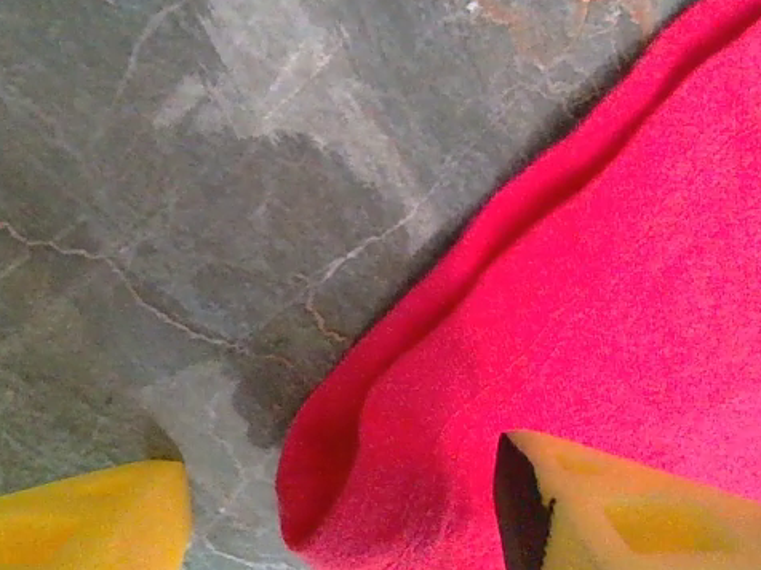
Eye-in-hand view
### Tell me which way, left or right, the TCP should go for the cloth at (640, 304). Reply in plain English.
In this image, the cloth sits on the gripper's right.

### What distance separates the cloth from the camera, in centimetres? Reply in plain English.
The distance between the lens and the cloth is 10.7 centimetres.

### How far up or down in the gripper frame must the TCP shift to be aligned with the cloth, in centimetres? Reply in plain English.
In the wrist view, the vertical jog that puts the tool tip in line with the cloth is 1.4 centimetres up.

